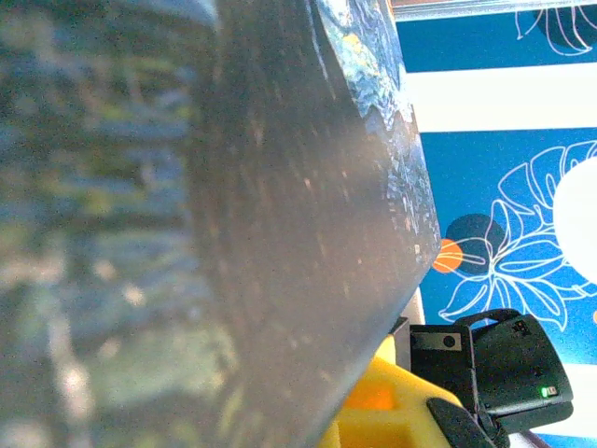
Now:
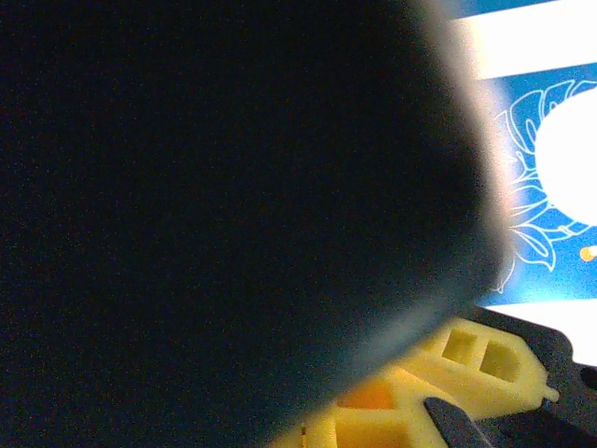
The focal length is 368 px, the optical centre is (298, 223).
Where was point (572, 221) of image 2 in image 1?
[586, 282]
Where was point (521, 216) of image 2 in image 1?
[535, 270]
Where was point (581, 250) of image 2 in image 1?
[594, 313]
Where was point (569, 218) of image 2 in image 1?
[584, 278]
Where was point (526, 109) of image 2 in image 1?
[547, 164]
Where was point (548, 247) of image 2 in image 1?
[560, 306]
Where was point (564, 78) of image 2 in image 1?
[589, 138]
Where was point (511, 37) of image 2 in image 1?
[537, 93]
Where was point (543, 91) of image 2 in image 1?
[565, 148]
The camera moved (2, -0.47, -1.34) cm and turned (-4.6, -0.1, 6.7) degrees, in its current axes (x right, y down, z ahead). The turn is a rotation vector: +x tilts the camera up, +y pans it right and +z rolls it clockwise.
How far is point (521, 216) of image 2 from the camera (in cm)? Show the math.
In image 1: (535, 270)
Lens distortion: small
Without the rotation = (535, 270) rotated by (4.6, 0.1, -6.7) degrees = (537, 212)
Parallax in x = 537 - 521 = 16 px
Pixels from centre = 537 - 298 = 239 px
Depth = (focal length · move right - pixels from centre · move ahead) / parallax = (368 · 2 - 239 · (-1.34)) / 16 = (736 - (-320.26)) / 16 = 1056.26 / 16 = 66.0 cm
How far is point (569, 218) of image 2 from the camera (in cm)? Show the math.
In image 1: (584, 278)
Lens distortion: small
Without the rotation = (584, 278) rotated by (4.6, 0.1, -6.7) degrees = (586, 215)
Parallax in x = 586 - 569 = 17 px
Pixels from centre = 586 - 298 = 288 px
Depth = (focal length · move right - pixels from centre · move ahead) / parallax = (368 · 2 - 288 · (-1.34)) / 17 = (736 - (-385.92)) / 17 = 1121.92 / 17 = 66.0 cm
